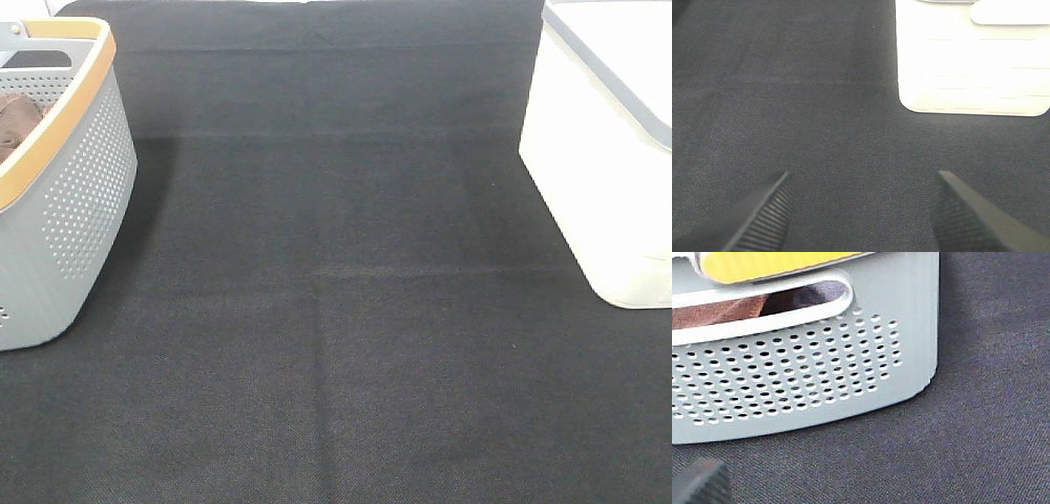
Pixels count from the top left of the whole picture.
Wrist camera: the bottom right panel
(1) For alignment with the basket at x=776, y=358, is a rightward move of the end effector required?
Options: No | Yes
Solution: No
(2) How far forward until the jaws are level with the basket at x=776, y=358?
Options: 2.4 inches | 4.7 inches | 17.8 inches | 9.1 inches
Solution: 9.1 inches
